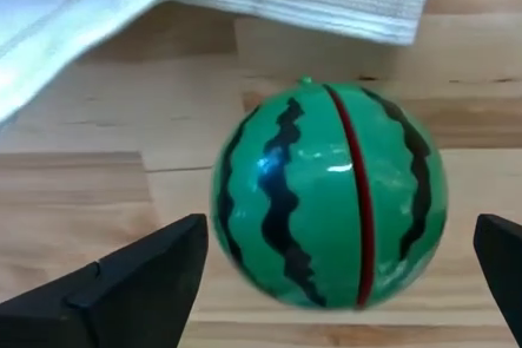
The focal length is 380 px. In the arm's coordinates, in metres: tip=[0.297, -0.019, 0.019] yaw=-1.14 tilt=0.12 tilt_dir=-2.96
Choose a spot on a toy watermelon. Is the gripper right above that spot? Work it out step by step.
Toy watermelon: at (330, 197)
Spot straight below the gripper: (350, 234)
Error right in the picture ~ -0.007 m
Error up in the picture ~ 0.026 m
Picture right, in the arm's axes = (cos(yaw), sin(yaw)) = (cos(-1.14), sin(-1.14)) = (0.418, -0.909)
Picture up, in the arm's axes = (-sin(yaw), cos(yaw)) = (0.909, 0.418)
Move = error right * picture right + error up * picture up = -0.007 * (0.418, -0.909) + 0.026 * (0.909, 0.418) = (0.021, 0.017) m
Goal = tip + move = (0.297, -0.019) + (0.021, 0.017) = (0.318, -0.002) m
Length of the move = sqrt(0.021**2 + 0.017**2) = 0.027 m
Lined up (within 0.02 m)? 0.027 >= 0.02, so no
